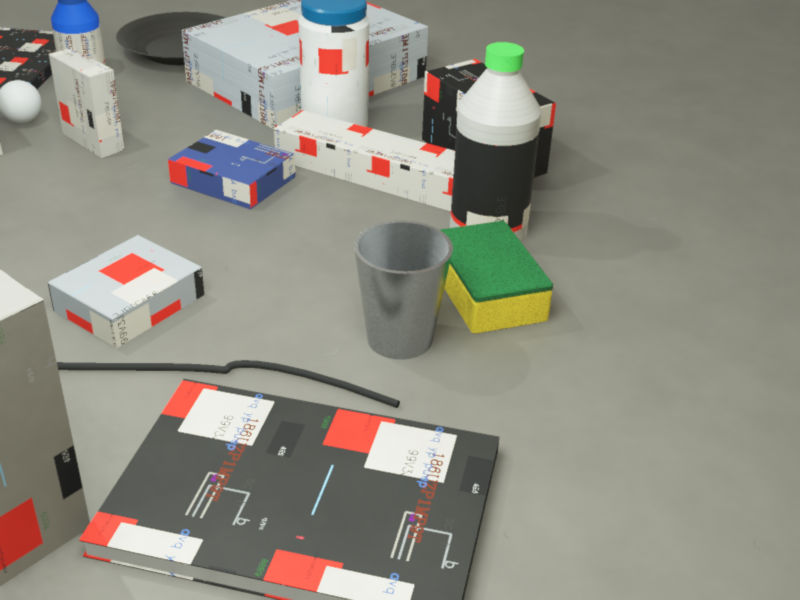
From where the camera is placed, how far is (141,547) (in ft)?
1.936

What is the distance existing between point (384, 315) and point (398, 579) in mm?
216

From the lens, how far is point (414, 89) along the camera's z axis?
116.2 cm

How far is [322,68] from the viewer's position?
997 millimetres

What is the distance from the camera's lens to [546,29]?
1329mm

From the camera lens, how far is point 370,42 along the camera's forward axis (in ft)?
3.646

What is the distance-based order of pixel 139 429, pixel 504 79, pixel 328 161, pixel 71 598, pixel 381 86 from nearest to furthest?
1. pixel 71 598
2. pixel 139 429
3. pixel 504 79
4. pixel 328 161
5. pixel 381 86

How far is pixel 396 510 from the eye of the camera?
61.9 cm

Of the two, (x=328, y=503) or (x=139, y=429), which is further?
(x=139, y=429)

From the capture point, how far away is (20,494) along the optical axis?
22.23 inches

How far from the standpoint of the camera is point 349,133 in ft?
3.239

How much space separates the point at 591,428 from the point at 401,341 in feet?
0.491

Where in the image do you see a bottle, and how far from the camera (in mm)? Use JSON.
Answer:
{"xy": [496, 145], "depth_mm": 832}

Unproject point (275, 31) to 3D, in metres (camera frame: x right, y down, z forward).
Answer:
(-0.137, -0.296, 1.129)

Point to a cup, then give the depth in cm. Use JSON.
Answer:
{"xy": [401, 294], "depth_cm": 71.8}

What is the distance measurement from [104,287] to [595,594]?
425 millimetres

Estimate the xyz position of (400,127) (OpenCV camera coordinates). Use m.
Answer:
(0.001, -0.182, 1.081)

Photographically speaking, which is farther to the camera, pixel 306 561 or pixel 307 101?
pixel 307 101

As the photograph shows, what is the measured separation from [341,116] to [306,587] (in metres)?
0.571
